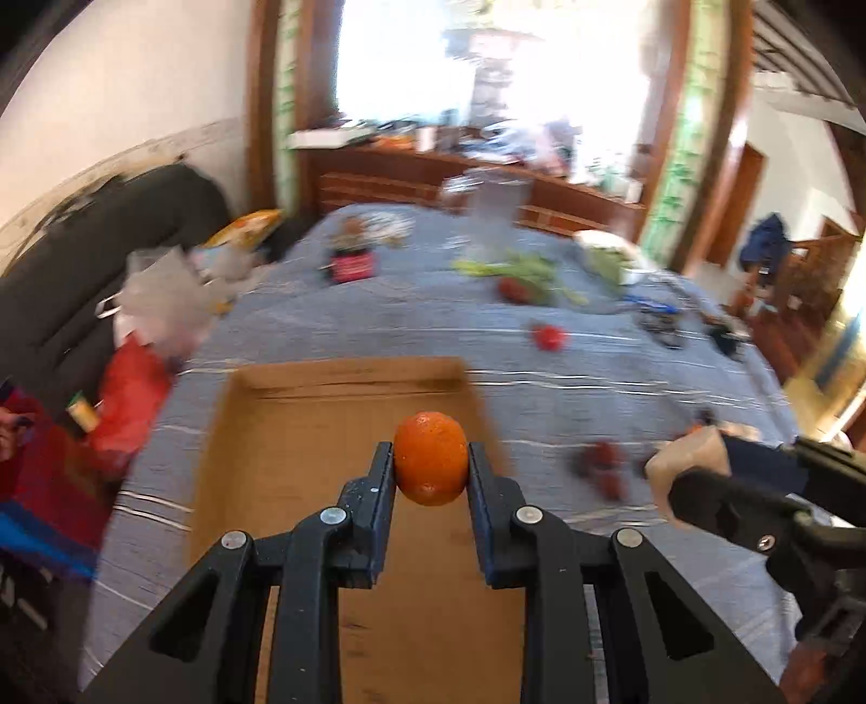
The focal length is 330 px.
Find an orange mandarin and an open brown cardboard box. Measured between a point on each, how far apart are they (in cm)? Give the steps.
Orange mandarin: at (431, 452), depth ≈ 10.6 cm
Open brown cardboard box: at (303, 434), depth ≈ 25.0 cm
Difference in the image plane ≈ 10.6 cm
Depth difference = 25.0 - 10.6 = 14.4 cm
Distance = √(difference in the image plane² + depth difference²) = √(10.6² + 14.4²) = 17.9 cm
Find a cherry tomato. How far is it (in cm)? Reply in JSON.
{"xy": [550, 336], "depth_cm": 35.5}
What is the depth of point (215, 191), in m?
0.915
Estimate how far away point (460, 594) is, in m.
0.176
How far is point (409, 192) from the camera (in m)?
0.965
